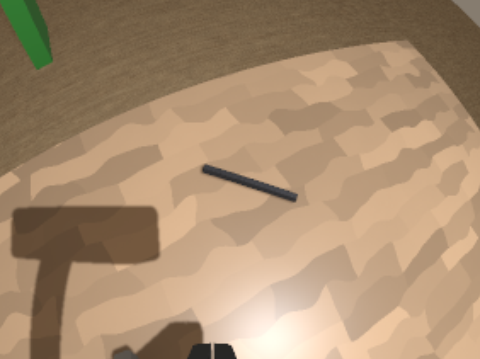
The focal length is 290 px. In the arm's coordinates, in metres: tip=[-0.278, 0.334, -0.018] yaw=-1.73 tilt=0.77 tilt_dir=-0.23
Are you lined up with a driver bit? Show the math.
Driver bit: pixel (249, 182)
Where the gripper would land if it went straight down: (210, 336)
Offset right in the picture: about 0.024 m
Offset up in the picture: about 0.091 m
Picture right, in the arm's axes = (cos(yaw), sin(yaw)) = (cos(-1.73), sin(-1.73)) = (-0.159, -0.987)
Picture up, in the arm's axes = (-sin(yaw), cos(yaw)) = (0.987, -0.159)
Move = offset right * picture right + offset up * picture up = 0.024 * (-0.159, -0.987) + 0.091 * (0.987, -0.159) = (0.086, -0.038) m
Target = tip + move = (-0.278, 0.334) + (0.086, -0.038) = (-0.192, 0.296) m
Distance to move = sqrt(0.086^2 + (-0.038)^2) = 0.094 m
Lined up (within 0.02 m)? 0.094 >= 0.02, so no
